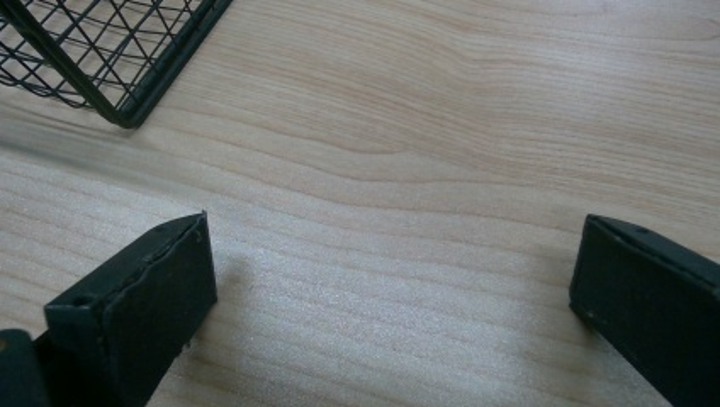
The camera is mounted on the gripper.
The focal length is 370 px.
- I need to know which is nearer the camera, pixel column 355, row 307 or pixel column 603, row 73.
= pixel column 355, row 307
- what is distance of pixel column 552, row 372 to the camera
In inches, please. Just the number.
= 3.5
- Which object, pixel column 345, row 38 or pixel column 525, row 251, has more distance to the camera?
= pixel column 345, row 38
